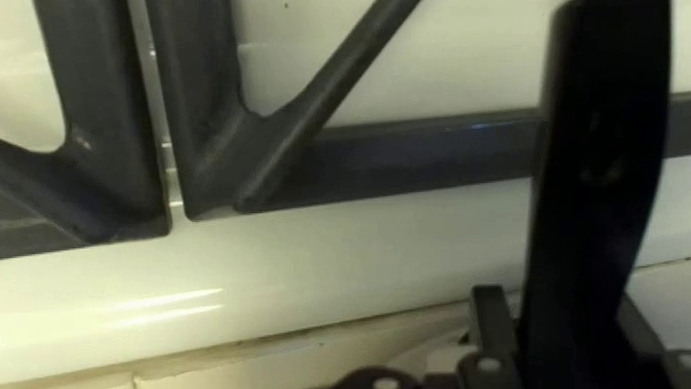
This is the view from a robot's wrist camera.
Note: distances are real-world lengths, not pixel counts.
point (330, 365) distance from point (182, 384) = 45 mm.
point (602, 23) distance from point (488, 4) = 121 mm.
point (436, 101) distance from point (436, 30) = 21 mm.
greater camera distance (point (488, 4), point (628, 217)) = Point (488, 4).
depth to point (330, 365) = 230 mm.
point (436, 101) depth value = 219 mm.
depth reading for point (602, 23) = 98 mm.
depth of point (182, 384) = 219 mm.
